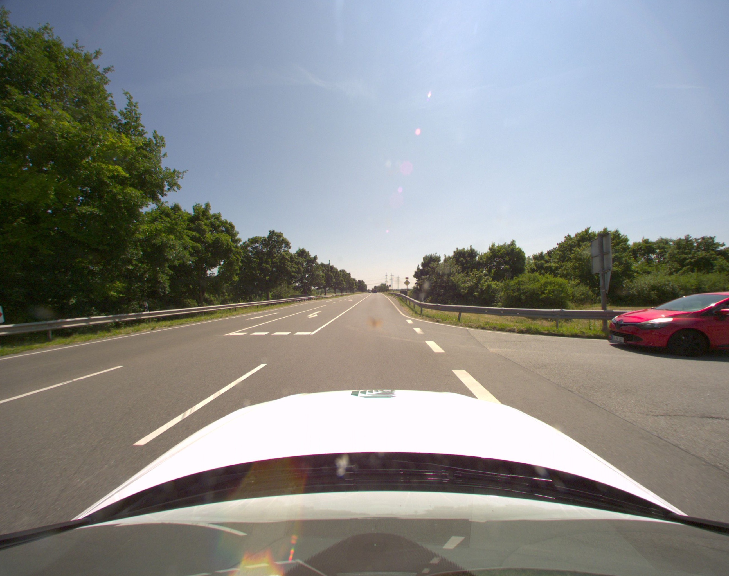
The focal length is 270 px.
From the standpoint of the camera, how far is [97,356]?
6.93 metres

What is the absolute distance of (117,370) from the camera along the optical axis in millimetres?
5632

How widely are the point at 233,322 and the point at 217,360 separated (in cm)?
909

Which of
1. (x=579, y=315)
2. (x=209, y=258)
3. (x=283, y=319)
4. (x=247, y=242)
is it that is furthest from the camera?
(x=247, y=242)

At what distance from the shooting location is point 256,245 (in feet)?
110

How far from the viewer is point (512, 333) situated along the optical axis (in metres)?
9.79

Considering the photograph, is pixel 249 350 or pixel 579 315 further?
pixel 579 315

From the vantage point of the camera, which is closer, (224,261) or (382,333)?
(382,333)

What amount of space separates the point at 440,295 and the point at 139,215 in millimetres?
32309

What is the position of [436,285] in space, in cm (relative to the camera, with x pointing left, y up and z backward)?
(-929, 15, -3807)

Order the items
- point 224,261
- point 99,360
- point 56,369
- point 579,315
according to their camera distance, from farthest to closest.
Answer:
point 224,261 > point 579,315 > point 99,360 > point 56,369

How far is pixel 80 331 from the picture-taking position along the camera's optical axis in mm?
11985

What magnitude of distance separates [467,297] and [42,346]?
34685 mm

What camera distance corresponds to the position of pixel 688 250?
38.2 meters

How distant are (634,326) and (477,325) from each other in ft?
16.4

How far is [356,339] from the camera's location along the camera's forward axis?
852 cm

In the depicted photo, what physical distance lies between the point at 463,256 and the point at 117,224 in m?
38.3

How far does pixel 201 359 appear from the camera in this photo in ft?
20.8

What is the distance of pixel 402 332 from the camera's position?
9873 mm

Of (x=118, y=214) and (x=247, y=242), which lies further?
(x=247, y=242)

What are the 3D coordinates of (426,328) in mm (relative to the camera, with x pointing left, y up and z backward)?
(-2254, -1652, -10752)

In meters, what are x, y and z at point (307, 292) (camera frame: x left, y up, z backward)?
(12.66, -1.30, -55.90)

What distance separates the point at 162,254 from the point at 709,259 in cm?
5960
